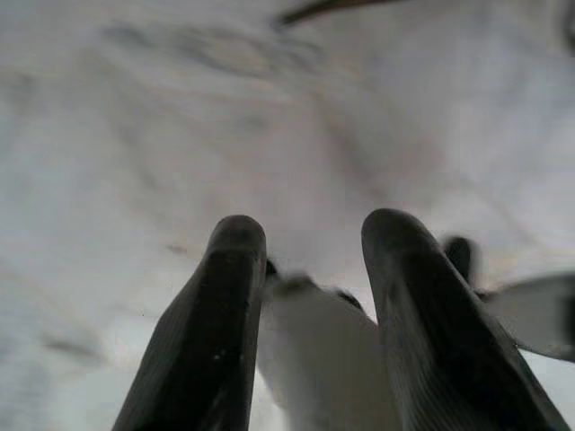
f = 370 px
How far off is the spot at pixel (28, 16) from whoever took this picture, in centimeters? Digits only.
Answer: 76.6
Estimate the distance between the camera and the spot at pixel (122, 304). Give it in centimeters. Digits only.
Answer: 62.9
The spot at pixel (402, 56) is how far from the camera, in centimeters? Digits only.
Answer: 77.8
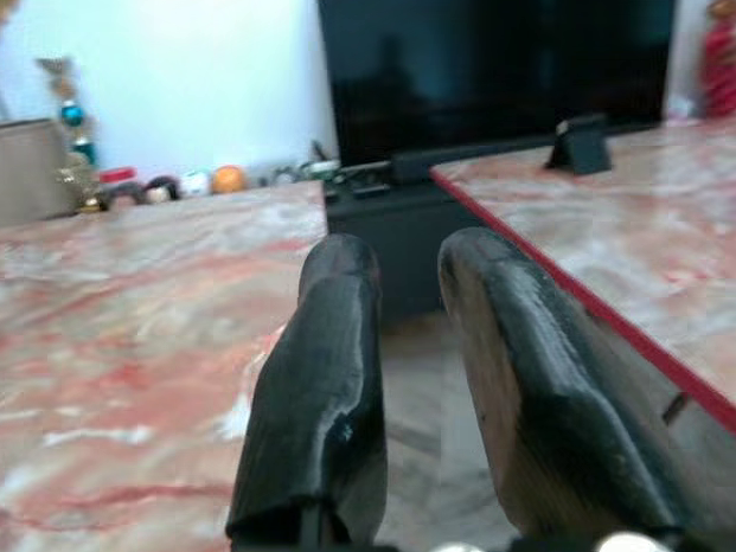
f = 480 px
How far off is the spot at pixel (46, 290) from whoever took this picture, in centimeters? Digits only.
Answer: 53.2
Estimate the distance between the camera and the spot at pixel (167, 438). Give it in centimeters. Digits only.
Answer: 28.5
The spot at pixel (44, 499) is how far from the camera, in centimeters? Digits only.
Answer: 25.1
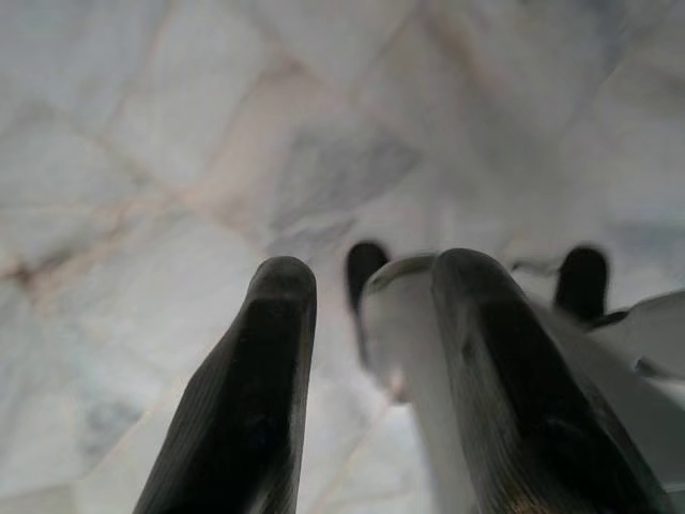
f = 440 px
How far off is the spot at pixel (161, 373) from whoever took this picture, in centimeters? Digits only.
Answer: 65.4
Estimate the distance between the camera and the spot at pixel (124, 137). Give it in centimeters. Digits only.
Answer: 63.4
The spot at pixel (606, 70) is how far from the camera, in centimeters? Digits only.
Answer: 64.4
